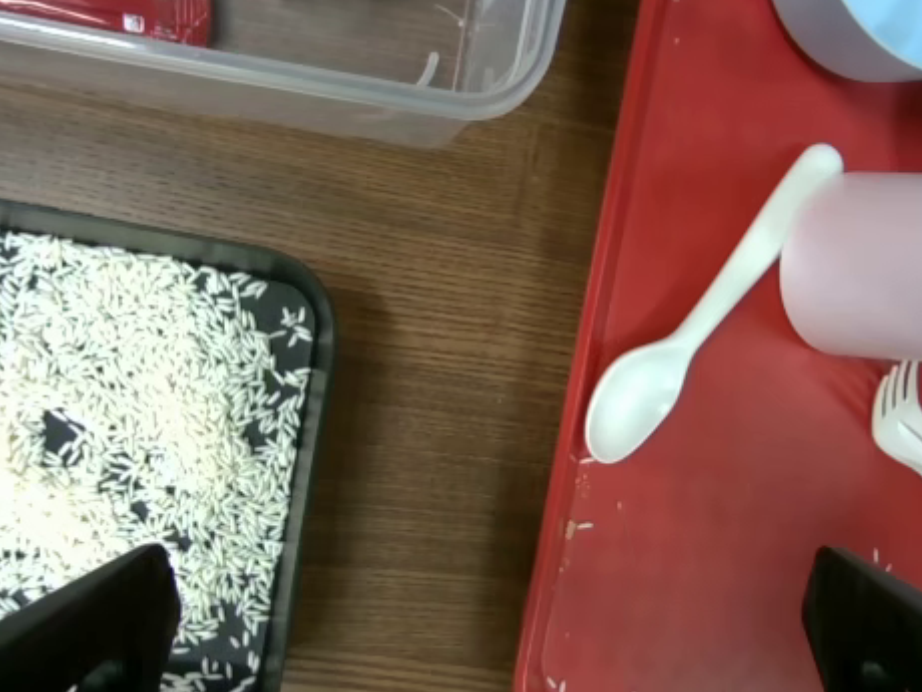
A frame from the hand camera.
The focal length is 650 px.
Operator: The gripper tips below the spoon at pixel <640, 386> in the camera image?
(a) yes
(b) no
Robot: a
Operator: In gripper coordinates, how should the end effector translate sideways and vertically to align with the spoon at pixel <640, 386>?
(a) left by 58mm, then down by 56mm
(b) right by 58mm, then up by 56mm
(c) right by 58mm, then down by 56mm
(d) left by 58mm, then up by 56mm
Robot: c
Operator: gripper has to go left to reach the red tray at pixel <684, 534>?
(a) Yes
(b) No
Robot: b
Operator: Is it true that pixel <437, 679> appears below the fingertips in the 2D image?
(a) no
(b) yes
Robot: b
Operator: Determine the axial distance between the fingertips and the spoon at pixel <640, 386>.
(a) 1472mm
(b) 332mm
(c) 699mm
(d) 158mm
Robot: d
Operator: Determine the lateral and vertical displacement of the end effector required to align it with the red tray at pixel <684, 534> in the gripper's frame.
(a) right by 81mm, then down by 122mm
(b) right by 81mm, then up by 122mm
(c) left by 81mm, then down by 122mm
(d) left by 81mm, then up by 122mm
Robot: a
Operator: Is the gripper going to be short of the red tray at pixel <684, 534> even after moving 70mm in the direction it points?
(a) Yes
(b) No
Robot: a
